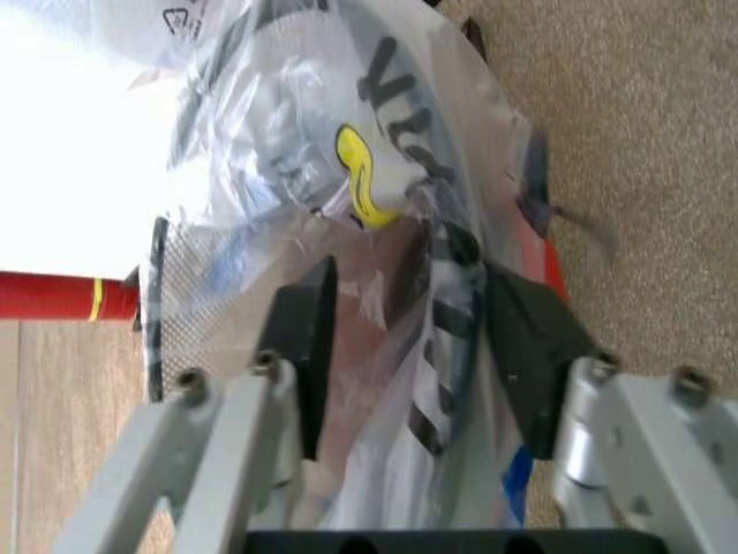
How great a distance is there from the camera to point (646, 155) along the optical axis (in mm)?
301

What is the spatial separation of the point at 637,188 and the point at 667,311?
77mm

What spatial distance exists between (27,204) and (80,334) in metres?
0.698

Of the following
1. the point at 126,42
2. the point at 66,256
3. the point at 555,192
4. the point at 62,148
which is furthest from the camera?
the point at 66,256

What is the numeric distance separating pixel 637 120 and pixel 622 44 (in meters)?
0.052

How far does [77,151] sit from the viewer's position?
48.7cm

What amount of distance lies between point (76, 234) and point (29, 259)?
12.6 centimetres

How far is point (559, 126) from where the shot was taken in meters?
0.343

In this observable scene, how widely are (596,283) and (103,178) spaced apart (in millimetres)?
630

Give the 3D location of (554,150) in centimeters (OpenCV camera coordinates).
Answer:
(17.5, -8.9, 34.5)

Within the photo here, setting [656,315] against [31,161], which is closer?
[656,315]

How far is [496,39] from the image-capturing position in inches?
15.03

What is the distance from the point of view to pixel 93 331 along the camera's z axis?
3.534 ft

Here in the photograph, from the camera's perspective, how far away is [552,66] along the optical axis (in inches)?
13.72

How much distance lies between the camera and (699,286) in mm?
274

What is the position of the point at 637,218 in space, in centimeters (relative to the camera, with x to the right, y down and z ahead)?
(22.1, -3.7, 30.2)

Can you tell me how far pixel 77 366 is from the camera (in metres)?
1.125

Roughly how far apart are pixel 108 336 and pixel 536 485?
109.6cm

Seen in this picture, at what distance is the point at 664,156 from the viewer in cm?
29.4

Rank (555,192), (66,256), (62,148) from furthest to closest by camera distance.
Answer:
(66,256)
(62,148)
(555,192)

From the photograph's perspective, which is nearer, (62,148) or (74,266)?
(62,148)

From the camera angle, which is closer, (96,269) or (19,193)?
(19,193)

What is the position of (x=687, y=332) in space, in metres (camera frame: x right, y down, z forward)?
(0.241, 0.030, 0.276)
